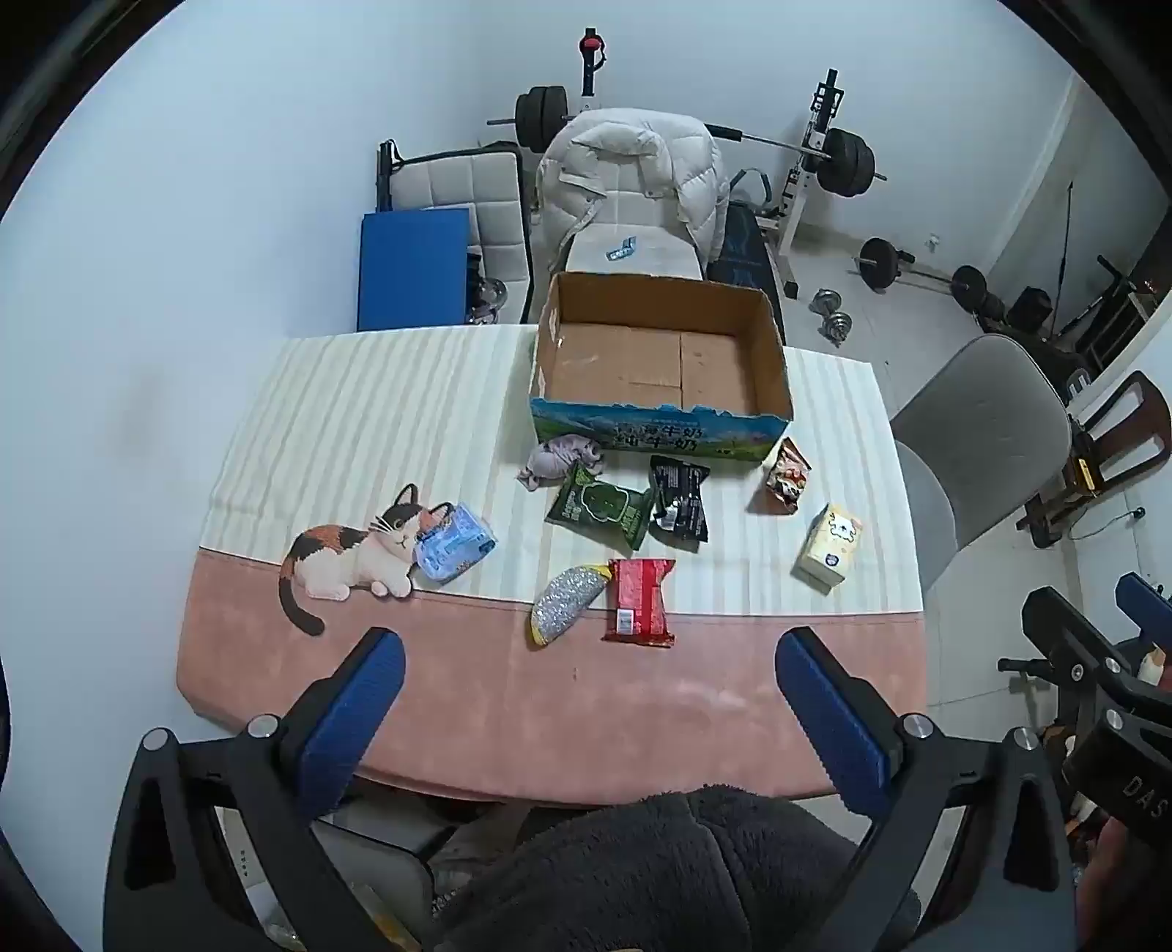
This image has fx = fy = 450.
In a mirror-image copy of this photo, is the red packet near [639, 601] to the right or left of the tissue pack near [828, 548]?
Answer:
right
Which way should I push the tissue pack near [828, 548] to get it farther from the red packet near [639, 601]: left or right, from the camera's view?
Answer:
right
